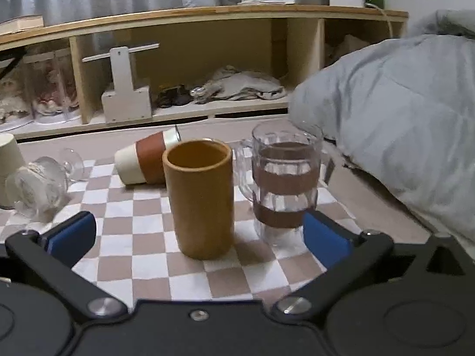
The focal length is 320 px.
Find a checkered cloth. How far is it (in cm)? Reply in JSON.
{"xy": [135, 260], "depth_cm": 33.3}
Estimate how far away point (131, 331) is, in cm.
4.8
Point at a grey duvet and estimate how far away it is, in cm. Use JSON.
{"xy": [437, 111], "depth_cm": 41.7}
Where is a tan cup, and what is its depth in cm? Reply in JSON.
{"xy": [198, 230], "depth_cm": 31.5}
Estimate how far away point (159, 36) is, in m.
1.016
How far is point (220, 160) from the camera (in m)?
0.327
